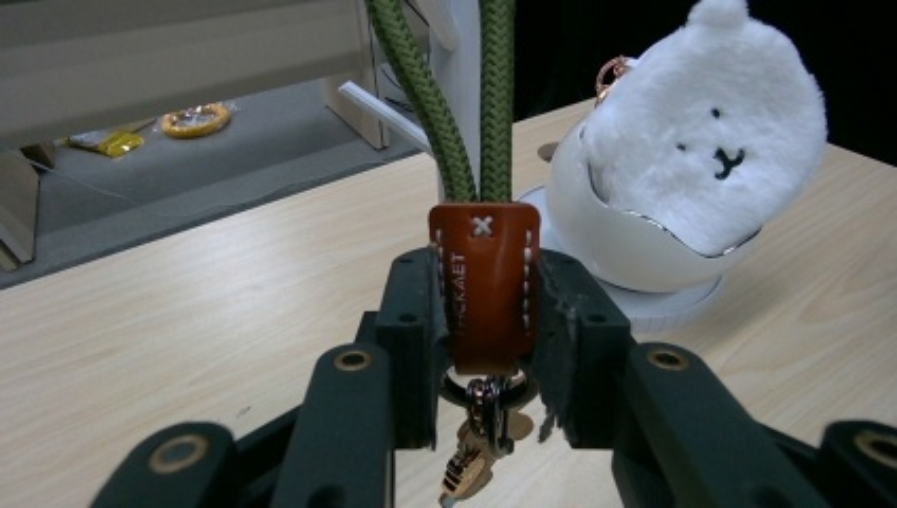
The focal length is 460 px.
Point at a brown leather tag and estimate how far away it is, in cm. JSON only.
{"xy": [483, 233], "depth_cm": 9.5}
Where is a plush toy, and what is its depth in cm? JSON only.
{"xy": [705, 130], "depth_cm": 26.1}
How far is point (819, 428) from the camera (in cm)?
25.1
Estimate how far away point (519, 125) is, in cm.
53.3
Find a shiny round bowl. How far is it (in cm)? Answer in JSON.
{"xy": [631, 250], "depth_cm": 26.2}
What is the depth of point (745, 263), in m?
0.35
